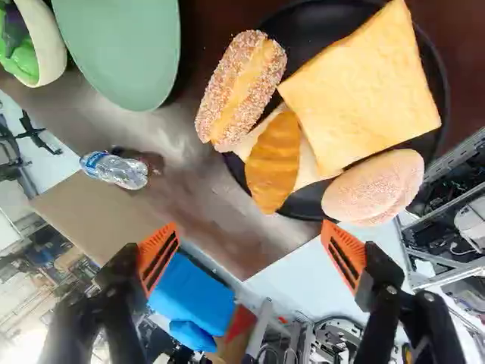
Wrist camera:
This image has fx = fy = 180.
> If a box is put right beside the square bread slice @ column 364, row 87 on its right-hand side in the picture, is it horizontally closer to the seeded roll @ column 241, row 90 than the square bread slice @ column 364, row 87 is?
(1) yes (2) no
(2) no
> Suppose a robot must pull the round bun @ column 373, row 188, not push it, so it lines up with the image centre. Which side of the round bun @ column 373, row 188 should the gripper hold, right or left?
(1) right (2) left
(2) left
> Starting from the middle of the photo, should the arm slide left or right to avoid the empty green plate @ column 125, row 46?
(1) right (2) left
(1) right
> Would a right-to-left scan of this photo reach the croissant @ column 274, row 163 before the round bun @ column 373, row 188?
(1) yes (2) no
(2) no
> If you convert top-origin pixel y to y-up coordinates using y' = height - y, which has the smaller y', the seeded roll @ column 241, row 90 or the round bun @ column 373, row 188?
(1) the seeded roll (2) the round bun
(2) the round bun
